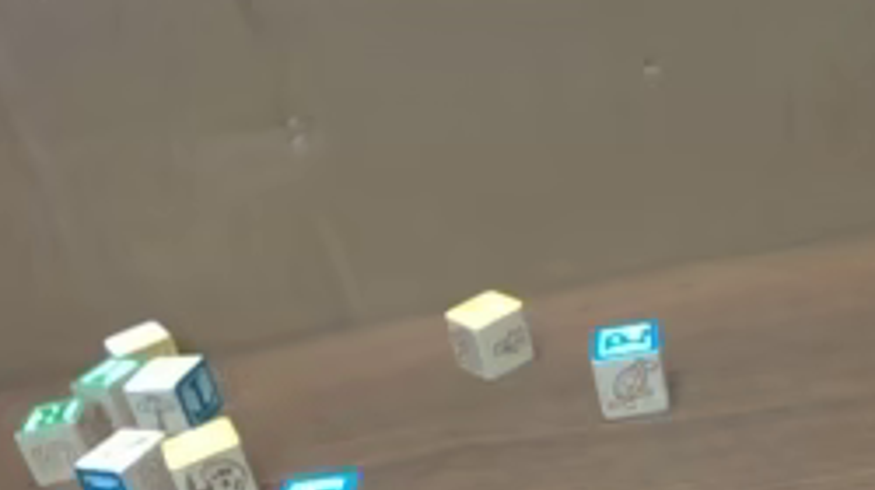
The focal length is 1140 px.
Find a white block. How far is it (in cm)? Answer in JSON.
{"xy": [491, 337], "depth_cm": 54.1}
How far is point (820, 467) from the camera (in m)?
0.43
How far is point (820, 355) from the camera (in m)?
0.51
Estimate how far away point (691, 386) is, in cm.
50.5
